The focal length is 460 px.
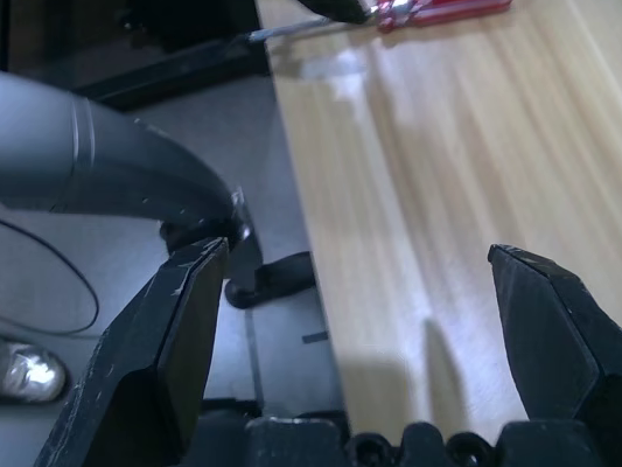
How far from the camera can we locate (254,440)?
60mm

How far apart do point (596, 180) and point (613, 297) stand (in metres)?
0.063

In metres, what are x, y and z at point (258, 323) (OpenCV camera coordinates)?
(-0.102, 0.173, 0.886)

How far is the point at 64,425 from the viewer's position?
0.070 metres

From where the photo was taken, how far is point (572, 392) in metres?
0.083

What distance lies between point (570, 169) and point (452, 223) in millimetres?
72

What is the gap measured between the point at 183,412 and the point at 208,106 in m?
1.057

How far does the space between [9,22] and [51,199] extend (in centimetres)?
117.8

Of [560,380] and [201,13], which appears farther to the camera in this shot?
[201,13]

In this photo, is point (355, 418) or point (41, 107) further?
point (41, 107)

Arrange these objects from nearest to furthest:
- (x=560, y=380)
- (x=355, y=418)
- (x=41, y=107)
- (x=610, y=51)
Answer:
(x=560, y=380) → (x=355, y=418) → (x=610, y=51) → (x=41, y=107)

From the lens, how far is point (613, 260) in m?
0.228

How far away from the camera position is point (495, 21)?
28.7 centimetres

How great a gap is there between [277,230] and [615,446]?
874mm

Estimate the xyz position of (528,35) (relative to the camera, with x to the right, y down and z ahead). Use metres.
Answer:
(0.134, -0.122, 0.280)

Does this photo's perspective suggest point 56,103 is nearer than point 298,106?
No

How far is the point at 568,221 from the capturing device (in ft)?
0.782

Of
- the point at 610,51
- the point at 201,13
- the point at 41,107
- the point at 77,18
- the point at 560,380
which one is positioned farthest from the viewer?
the point at 77,18

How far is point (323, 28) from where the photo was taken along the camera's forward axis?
30.7 centimetres

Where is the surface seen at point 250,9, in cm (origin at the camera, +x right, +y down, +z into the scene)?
(-11.7, -42.7, 87.7)

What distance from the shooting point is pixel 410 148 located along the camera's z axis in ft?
0.873

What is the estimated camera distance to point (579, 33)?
27.4cm

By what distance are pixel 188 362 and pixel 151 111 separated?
111.0cm
